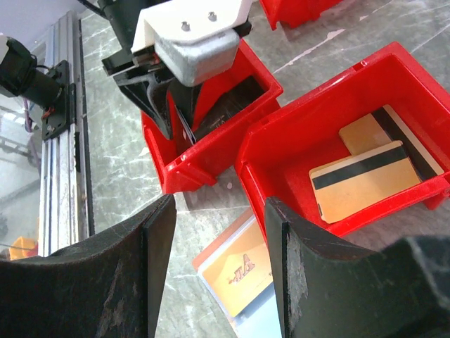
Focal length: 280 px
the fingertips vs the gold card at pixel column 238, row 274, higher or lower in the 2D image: higher
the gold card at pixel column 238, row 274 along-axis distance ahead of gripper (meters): 0.011
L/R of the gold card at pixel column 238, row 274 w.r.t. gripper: right
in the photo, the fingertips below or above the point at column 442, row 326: above
